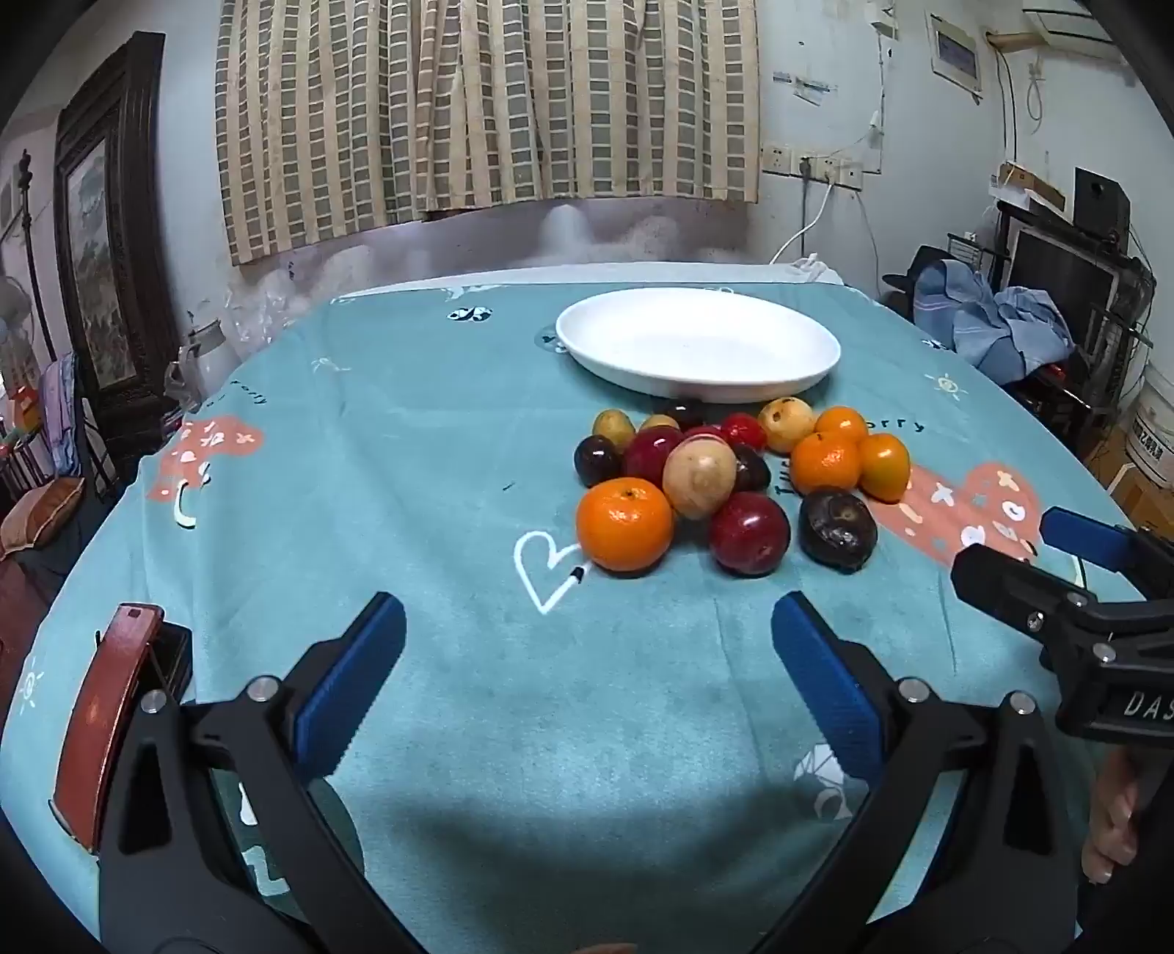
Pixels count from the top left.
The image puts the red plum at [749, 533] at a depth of 188 mm.
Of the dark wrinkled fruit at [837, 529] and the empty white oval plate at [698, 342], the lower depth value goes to the dark wrinkled fruit.
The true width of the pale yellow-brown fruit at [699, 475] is 38 mm.
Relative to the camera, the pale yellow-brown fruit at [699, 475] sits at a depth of 194 mm.
